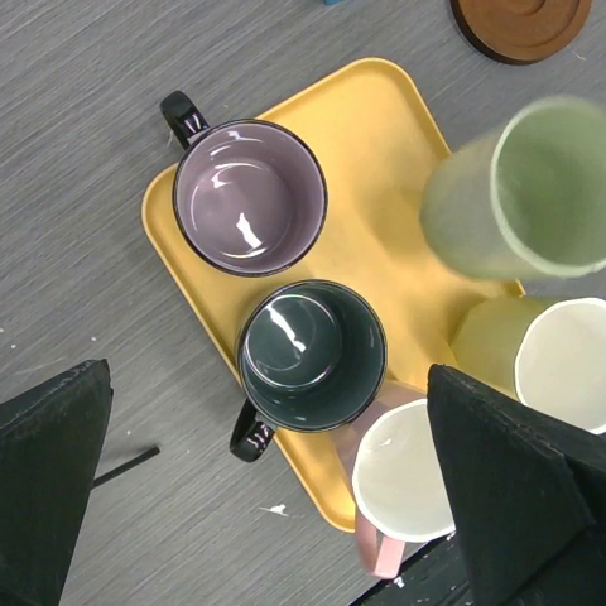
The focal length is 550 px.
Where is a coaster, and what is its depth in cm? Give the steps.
Position in the image: (519, 30)
Edges: (462, 32), (578, 32)
Apparent size = 578 − 462 = 116 px
Actual size ≈ 9.1 cm
Distance = focal length × actual size / apparent size = 550 × 9.1 / 116 = 43.1 cm
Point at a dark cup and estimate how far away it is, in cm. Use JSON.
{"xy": [311, 354], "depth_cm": 40.0}
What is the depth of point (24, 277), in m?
0.384
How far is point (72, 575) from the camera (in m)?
0.403
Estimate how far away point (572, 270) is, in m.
0.273
